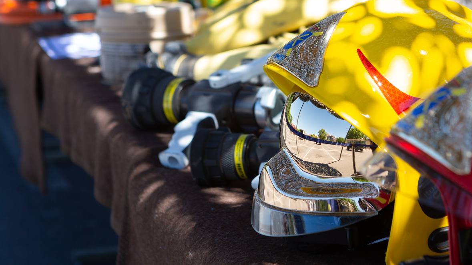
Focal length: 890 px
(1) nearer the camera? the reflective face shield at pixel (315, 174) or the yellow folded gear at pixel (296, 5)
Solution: The reflective face shield is in front.
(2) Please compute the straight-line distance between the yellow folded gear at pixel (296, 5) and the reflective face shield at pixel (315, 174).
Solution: About 0.630 m, straight-line.
